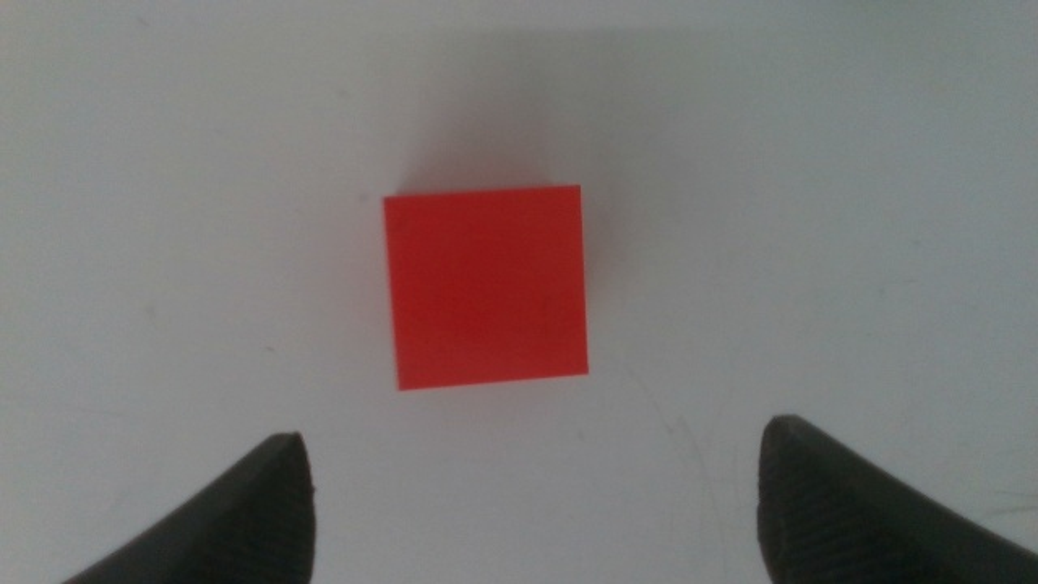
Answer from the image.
- What's the depth to the red cube?
A) 29.7 cm B) 18.0 cm
- B
- The red cube width?
A) 4.8 cm B) 9.1 cm
- A
